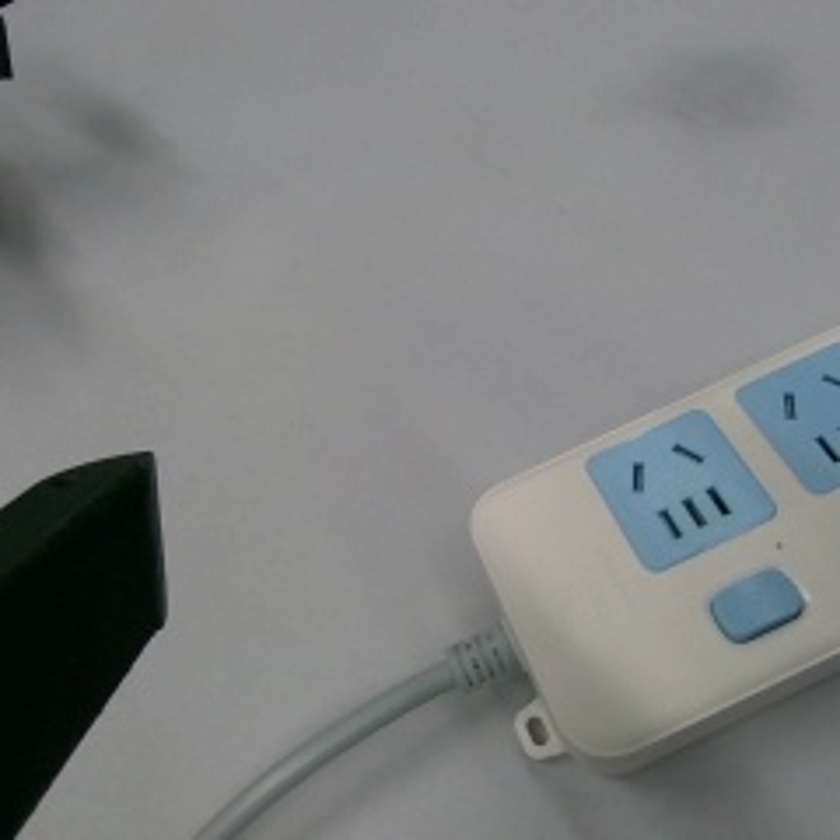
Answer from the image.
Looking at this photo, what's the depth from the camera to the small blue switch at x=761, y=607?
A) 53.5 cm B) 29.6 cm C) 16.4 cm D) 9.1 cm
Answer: C
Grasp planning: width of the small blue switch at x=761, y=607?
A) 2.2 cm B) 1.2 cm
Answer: B
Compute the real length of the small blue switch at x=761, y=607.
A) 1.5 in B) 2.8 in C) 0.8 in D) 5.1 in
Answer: C
